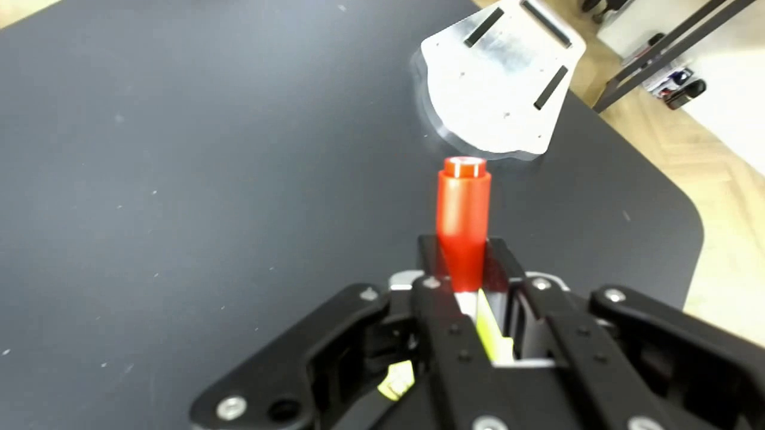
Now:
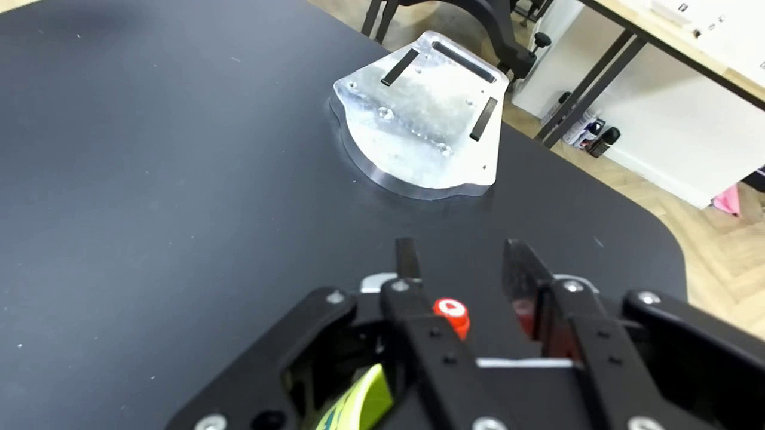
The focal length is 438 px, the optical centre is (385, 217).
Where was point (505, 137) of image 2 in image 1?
[566, 105]
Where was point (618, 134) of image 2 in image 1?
[703, 88]
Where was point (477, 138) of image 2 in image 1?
[539, 107]
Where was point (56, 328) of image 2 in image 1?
[211, 222]
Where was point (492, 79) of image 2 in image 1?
[569, 44]
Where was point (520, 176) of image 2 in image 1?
[571, 145]
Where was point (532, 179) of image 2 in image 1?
[581, 149]
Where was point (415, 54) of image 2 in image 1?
[500, 13]
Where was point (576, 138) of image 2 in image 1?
[656, 86]
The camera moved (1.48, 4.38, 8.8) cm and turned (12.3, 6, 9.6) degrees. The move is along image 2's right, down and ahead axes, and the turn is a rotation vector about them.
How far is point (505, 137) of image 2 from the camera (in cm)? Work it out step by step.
In image 1: (566, 105)
Lens distortion: small
Corrected for the turn = (566, 105) rotated by (-12.3, -6, -9.6) degrees = (497, 180)
Disparity in y = 180 − 137 = 43 px
Pixels from centre = 180 − 217 = -37 px
Depth = (focal length × move down − pixels from centre × move ahead) / disparity = (438 × 4.38 − (-37) × 8.8) / 43 = (1918.44 − (-325.6)) / 43 = 2244.04 / 43 = 52.2 cm
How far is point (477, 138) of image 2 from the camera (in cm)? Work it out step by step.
In image 1: (539, 107)
Lens distortion: small
Corrected for the turn = (539, 107) rotated by (-12.3, -6, -9.6) degrees = (473, 186)
Disparity in y = 186 − 138 = 48 px
Pixels from centre = 186 − 217 = -31 px
Depth = (focal length × move down − pixels from centre × move ahead) / disparity = (438 × 4.38 − (-31) × 8.8) / 48 = (1918.44 − (-272.8)) / 48 = 2191.24 / 48 = 45.7 cm
